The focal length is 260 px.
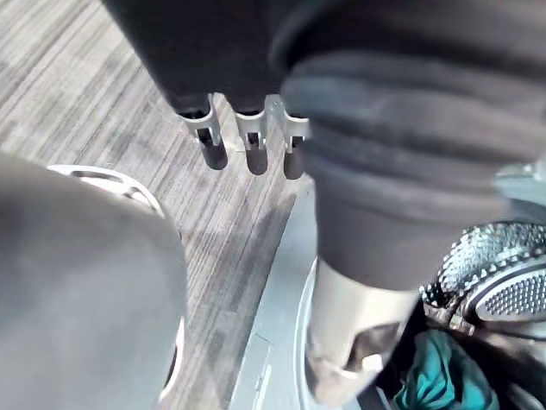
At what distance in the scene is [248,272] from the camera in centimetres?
62.0

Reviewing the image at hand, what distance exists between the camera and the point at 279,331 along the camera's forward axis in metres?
0.49

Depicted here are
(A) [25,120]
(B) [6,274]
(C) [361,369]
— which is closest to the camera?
(C) [361,369]

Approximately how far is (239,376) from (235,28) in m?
0.64

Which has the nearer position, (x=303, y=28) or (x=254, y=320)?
(x=303, y=28)

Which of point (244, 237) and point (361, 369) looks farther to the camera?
point (244, 237)

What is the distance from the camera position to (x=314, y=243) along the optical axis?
51.1cm

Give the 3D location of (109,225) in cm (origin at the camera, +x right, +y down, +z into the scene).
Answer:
(-9.2, 1.2, 14.8)

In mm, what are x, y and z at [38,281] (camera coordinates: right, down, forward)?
(-102, 33, 114)

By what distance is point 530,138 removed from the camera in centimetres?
4.4

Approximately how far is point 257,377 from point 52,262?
47.9 centimetres

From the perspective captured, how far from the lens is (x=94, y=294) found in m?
0.13

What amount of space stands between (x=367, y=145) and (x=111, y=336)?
150 mm

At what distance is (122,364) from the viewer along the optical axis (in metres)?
0.13

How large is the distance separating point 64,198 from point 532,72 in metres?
0.18

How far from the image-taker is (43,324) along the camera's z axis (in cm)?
11.1

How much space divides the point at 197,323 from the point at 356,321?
1.838ft

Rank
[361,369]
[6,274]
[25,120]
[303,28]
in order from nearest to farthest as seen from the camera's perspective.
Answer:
[303,28]
[361,369]
[6,274]
[25,120]

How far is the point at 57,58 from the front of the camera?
533 mm

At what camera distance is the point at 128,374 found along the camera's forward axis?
13.7 centimetres

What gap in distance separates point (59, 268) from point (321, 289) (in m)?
0.12

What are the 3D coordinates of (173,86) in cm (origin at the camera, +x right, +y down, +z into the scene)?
(-2.8, -3.3, 7.5)

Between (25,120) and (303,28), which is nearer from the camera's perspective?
(303,28)
